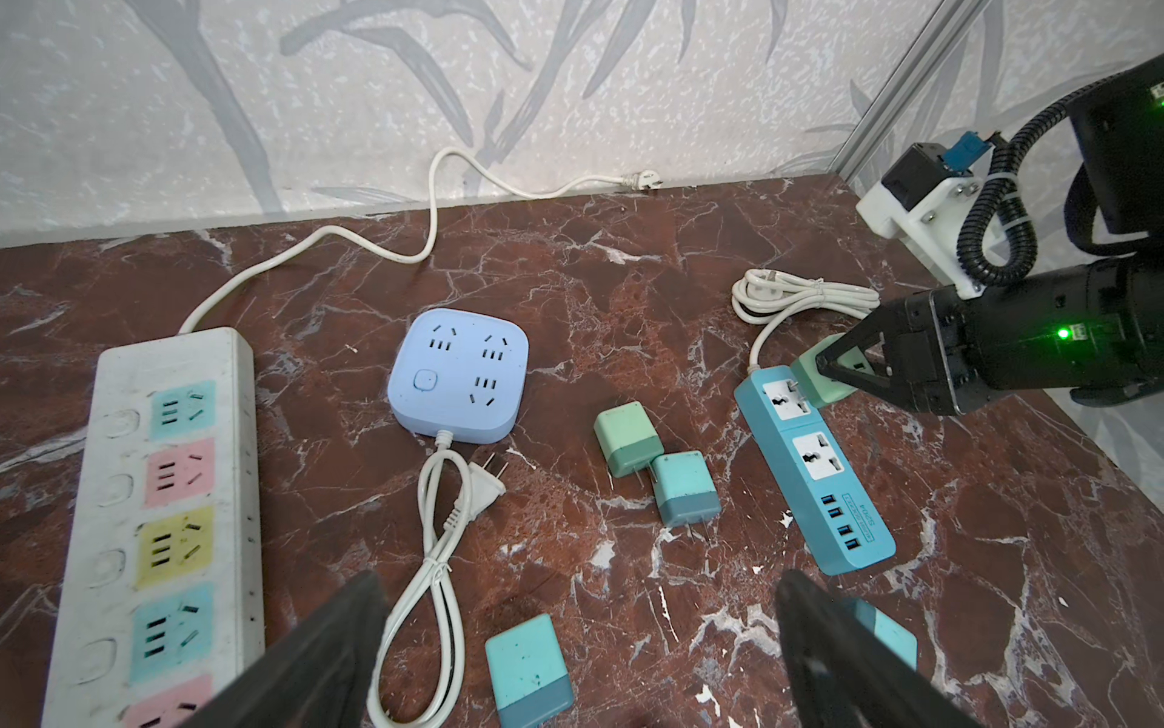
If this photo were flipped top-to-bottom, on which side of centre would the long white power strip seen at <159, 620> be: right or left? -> Left.
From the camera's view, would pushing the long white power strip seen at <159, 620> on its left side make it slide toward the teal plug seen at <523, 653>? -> Yes.
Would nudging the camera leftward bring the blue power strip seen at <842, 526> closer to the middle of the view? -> No.
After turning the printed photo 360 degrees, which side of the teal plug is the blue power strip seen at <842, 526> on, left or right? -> Right.
